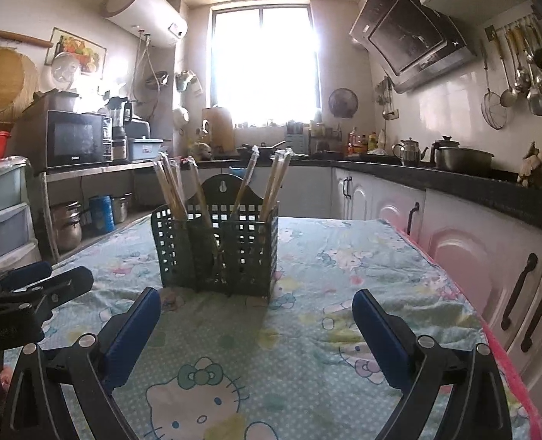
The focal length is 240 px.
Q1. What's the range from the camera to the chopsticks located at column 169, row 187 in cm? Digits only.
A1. 35.1

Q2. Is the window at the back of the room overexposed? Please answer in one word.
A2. Yes

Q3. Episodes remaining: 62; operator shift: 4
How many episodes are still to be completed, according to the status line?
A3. 62 episodes

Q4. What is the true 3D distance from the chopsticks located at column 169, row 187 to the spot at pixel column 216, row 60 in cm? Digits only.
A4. 251.1

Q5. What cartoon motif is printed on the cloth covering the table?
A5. A cat face with a bow

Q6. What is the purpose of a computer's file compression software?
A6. To reduce file sizes

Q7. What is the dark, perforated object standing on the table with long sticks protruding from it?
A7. It is a utensil basket.

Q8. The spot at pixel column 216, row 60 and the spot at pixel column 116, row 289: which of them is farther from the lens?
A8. spot at pixel column 216, row 60

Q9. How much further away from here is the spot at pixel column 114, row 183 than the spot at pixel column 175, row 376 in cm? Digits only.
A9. 138.5

